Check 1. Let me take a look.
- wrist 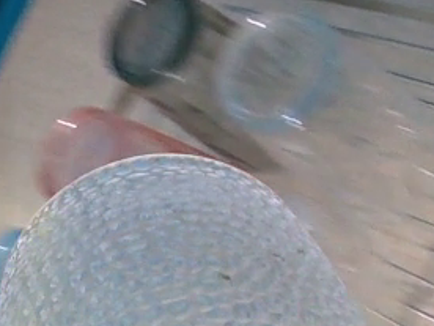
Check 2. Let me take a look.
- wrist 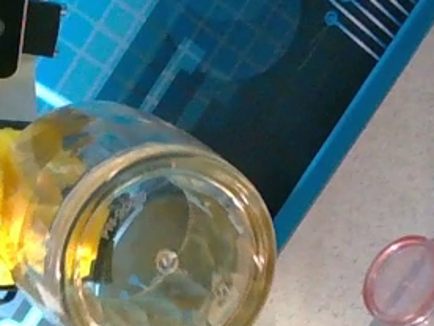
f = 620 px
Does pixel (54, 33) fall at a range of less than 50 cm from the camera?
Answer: yes
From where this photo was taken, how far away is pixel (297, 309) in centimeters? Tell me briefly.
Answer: 70.6 cm or so.
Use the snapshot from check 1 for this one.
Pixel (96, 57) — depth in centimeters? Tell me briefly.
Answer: Around 61.8 cm.
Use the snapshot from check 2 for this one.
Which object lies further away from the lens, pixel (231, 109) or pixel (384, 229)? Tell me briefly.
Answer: Pixel (231, 109) is farther.
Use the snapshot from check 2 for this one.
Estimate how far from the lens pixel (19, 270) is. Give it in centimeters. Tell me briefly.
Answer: 16.0 cm.
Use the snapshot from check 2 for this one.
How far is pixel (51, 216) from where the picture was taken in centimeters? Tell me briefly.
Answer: 14.0 cm, roughly.
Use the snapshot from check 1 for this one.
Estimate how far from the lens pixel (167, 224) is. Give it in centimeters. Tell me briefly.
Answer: That's 9.5 cm.
